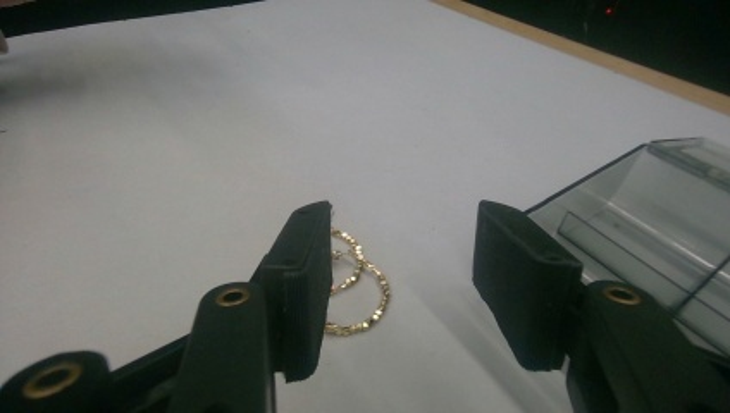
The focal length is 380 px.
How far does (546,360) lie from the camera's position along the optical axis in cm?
7.4

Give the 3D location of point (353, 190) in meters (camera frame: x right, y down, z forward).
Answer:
(-0.007, -0.010, 0.237)

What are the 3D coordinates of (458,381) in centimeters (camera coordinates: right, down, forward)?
(3.9, 7.2, 15.2)

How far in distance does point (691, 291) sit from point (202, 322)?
22.4 centimetres

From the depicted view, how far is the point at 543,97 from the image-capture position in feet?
1.10

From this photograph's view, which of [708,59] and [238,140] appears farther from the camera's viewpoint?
[708,59]

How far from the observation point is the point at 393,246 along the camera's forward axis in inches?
8.01

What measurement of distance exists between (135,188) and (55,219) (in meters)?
0.04

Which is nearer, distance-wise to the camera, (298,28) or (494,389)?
(494,389)

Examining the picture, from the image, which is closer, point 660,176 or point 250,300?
point 250,300

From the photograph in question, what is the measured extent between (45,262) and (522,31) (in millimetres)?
539

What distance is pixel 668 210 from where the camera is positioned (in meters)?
0.21

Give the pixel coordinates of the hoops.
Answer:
(360, 284)

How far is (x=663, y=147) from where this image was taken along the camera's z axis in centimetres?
20.1

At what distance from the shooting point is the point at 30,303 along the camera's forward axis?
6.77 inches

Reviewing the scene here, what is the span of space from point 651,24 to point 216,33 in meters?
1.97

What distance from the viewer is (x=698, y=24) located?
1524mm

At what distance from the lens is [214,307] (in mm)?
63
